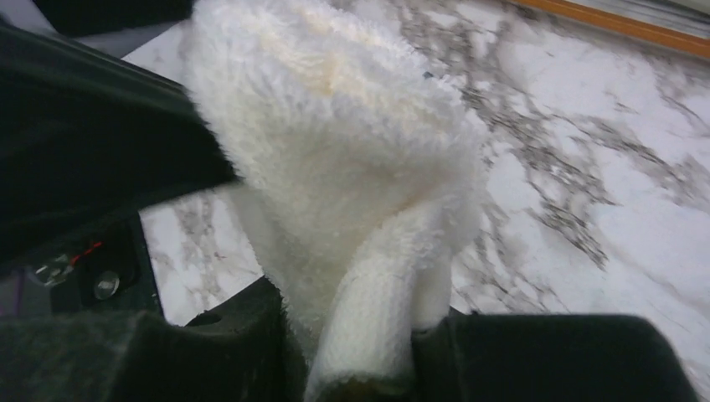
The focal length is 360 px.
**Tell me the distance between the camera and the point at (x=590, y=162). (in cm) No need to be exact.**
around 32 cm

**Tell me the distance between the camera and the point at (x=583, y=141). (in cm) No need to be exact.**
around 32 cm

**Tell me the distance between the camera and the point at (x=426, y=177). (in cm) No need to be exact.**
around 8 cm

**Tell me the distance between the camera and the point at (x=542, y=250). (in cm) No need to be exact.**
around 30 cm

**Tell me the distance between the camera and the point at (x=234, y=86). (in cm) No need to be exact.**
around 7 cm

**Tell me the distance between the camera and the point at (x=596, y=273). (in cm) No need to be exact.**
around 29 cm

